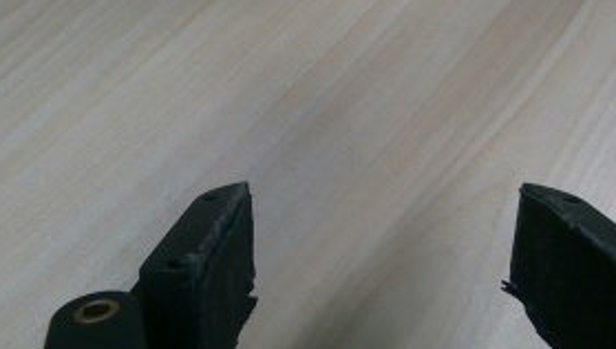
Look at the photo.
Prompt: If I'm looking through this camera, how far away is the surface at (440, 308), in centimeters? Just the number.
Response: 14.1

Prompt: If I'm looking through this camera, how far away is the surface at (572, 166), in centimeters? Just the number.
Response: 15.6

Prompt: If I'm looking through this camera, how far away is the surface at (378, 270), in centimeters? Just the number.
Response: 14.5

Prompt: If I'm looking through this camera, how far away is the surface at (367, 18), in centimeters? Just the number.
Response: 17.7

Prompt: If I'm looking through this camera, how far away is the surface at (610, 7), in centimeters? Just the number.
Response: 17.9

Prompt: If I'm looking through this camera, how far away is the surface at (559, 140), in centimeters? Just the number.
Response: 15.9

